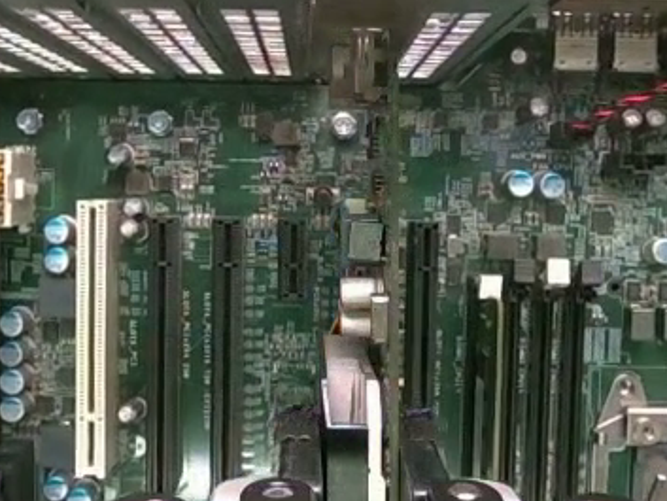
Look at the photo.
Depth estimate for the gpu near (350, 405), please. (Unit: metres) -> approximately 0.143 metres
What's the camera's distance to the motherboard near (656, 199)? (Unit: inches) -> approximately 9.4 inches
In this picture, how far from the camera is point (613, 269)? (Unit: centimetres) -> approximately 24.2 centimetres
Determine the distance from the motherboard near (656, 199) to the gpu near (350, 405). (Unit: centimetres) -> approximately 14.7 centimetres
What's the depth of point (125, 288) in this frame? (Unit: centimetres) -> approximately 23.7 centimetres
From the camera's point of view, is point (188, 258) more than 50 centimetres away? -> nope
